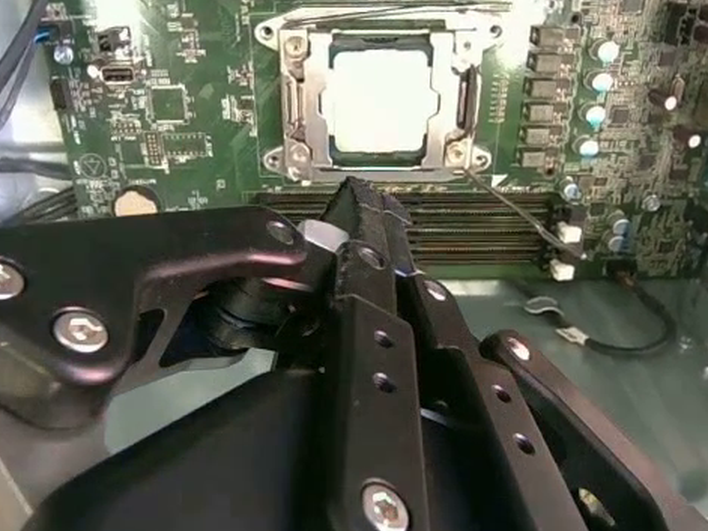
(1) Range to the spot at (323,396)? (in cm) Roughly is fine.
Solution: 8 cm.
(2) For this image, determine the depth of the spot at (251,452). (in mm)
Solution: 70 mm.
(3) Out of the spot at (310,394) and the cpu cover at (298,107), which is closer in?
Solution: The spot at (310,394).
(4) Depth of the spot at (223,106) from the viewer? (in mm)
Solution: 257 mm.
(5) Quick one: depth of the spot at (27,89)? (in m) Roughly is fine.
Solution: 0.27 m.
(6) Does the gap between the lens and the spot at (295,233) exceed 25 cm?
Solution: Nope.
